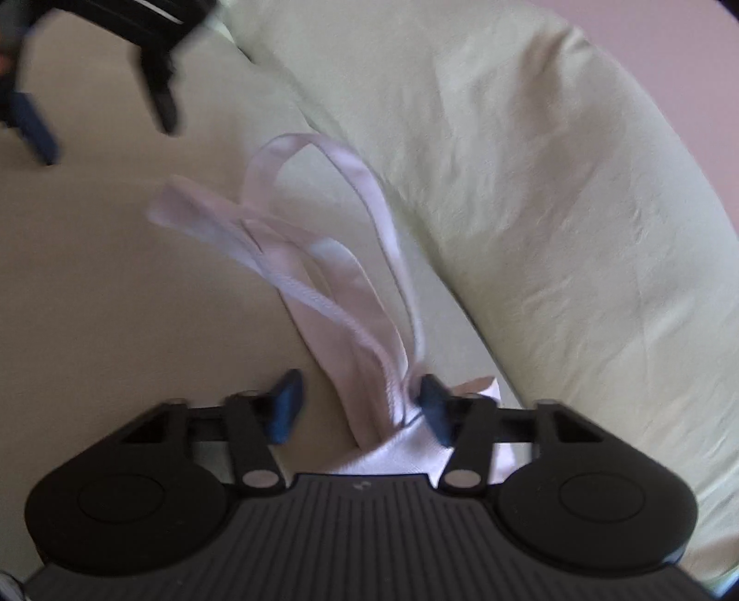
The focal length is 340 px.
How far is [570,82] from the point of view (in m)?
0.297

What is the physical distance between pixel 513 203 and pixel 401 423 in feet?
1.066

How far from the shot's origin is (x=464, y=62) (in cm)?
35.2

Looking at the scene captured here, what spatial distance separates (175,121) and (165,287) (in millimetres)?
78

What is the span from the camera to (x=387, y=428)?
5.47 inches

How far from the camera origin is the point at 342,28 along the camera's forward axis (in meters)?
0.422

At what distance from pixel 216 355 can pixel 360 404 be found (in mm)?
64

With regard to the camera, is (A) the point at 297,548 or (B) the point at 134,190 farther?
(B) the point at 134,190

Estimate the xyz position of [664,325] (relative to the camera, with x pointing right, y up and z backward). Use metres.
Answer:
(0.332, -0.019, -0.282)

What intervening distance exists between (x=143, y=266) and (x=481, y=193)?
36.8 cm

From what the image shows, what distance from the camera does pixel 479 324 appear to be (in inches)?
16.37

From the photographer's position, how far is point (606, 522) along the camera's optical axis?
0.041m

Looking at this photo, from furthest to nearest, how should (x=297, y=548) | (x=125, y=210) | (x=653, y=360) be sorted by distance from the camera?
(x=653, y=360)
(x=125, y=210)
(x=297, y=548)

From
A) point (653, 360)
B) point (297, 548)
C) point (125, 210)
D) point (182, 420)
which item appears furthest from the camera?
point (653, 360)

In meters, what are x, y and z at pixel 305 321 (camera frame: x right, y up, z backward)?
(-0.030, -0.006, -0.163)

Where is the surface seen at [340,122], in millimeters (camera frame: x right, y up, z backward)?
(-43, 277, -460)

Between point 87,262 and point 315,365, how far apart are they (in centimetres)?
11.6

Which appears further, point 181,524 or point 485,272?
point 485,272

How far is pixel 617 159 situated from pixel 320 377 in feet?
1.273

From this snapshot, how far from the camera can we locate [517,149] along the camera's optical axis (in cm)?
35.3

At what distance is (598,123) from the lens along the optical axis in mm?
291

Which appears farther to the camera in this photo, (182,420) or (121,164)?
(121,164)

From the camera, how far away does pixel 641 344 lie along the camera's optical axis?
29.8cm
